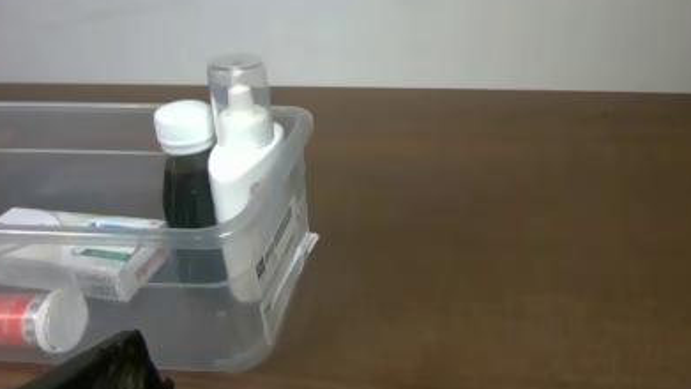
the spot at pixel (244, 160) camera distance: 32 cm.
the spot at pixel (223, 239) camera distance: 27 cm.
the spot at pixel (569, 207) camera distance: 41 cm.
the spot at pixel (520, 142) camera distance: 50 cm.
